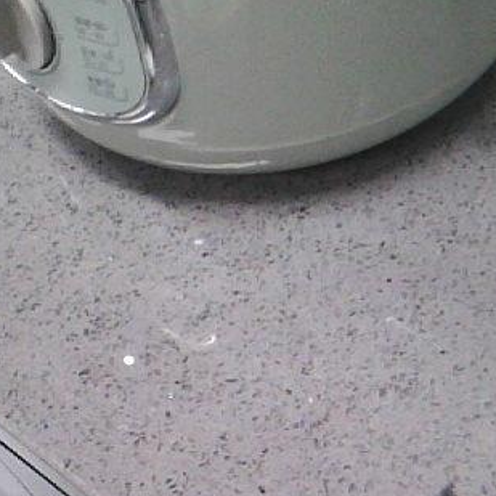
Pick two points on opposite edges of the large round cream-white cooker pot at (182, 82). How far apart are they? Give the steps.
Real size ≈ 18.2 cm
Edges: (21, 83), (471, 83)
Size in the image = 471 - 21 = 450 px
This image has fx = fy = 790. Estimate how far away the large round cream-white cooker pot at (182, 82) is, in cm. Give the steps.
Depth = focal length × real size / size in the image = 790 × 18.2 / 450 = 32.0 cm
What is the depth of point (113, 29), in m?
0.268
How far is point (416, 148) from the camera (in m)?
0.347
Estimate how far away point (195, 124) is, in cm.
30.7
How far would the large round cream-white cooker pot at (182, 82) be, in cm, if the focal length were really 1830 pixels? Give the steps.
Depth = focal length × real size / size in the image = 1830 × 18.2 / 450 = 74.0 cm
